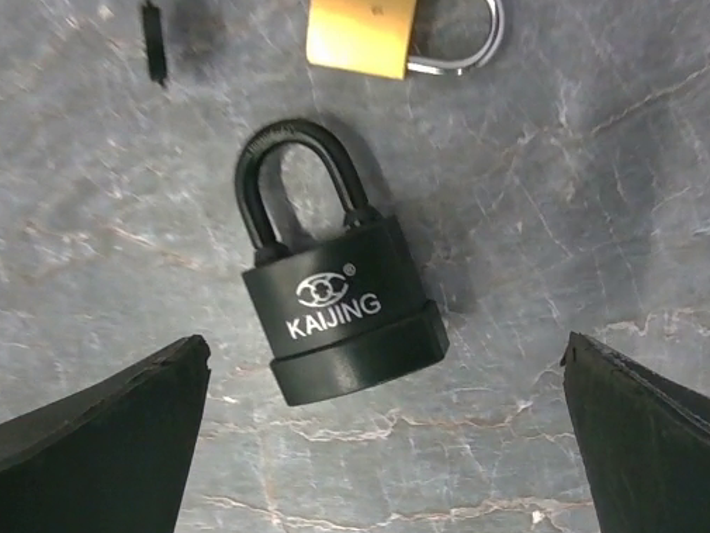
How far is the black padlock at pixel (339, 312) from where the picture was taken? Give it in m. Format: JSON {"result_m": 0.187}
What is the depth value of the bench at pixel (709, 220)? Give it in m. Format: JSON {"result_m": 0.179}
If I'm looking through this camera, how far away is the spot at (92, 317)? Give it in m. Format: JSON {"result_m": 0.244}
Which of these two is further from the camera: the spot at (118, 24), the grey worktop at pixel (709, 149)? Format: JSON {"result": "spot at (118, 24)"}
Which one is less deep in the scene, the spot at (205, 424) or the spot at (515, 265)? Format: JSON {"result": "spot at (515, 265)"}
Let me know whether the spot at (388, 176) is farther from the camera than 0.081 m. Format: JSON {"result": true}
